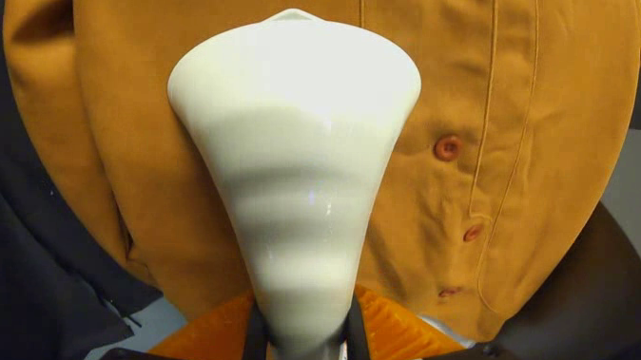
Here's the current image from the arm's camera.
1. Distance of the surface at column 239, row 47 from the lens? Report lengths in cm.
10.0 cm
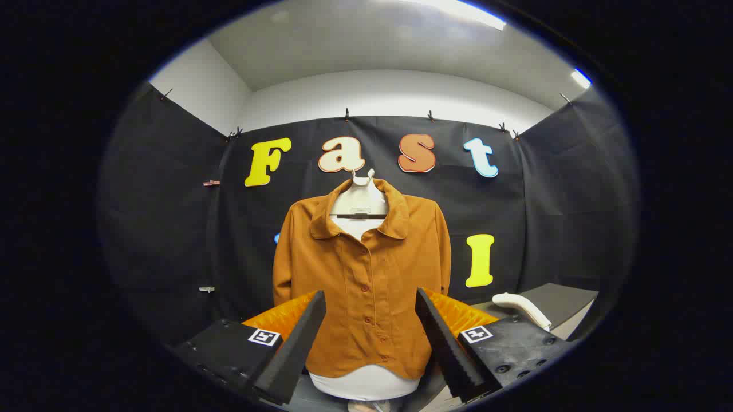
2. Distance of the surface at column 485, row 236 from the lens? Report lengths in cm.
88.2 cm
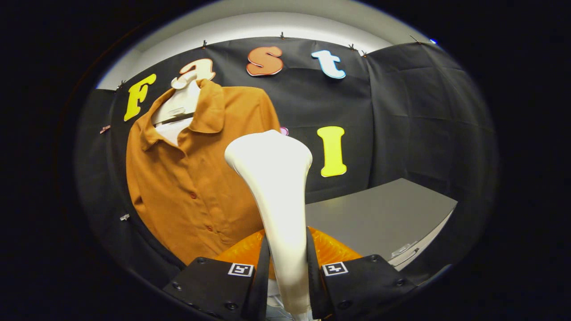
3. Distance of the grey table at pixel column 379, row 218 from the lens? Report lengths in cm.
32.6 cm
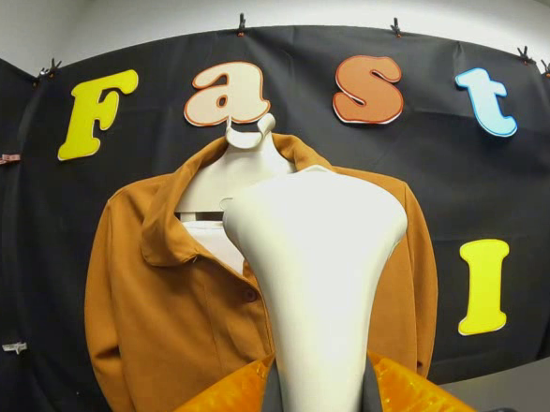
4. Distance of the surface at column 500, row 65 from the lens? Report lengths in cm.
80.9 cm
